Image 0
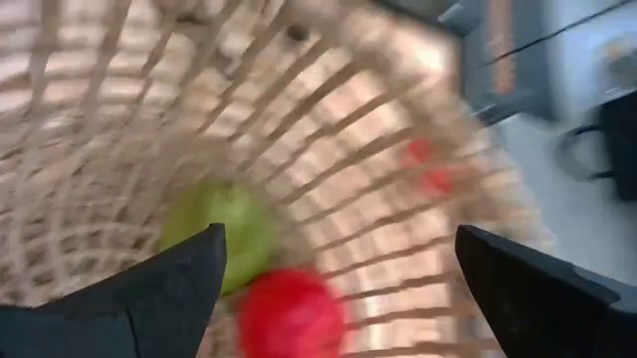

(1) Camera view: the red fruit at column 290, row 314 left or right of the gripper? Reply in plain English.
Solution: Easy: left.
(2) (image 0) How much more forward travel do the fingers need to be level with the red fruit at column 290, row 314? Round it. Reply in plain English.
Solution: 7 centimetres.
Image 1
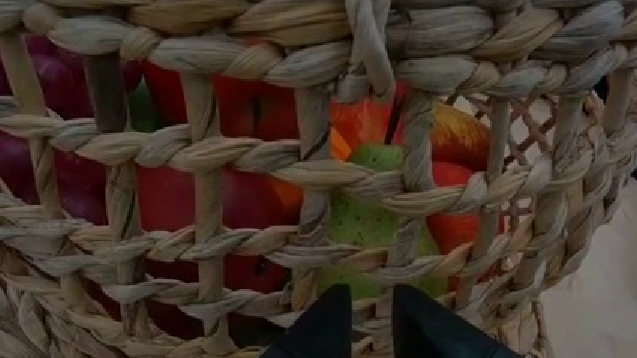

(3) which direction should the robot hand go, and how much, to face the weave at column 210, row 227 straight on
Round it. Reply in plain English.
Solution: The move is 3 centimetres left and 2 centimetres up.
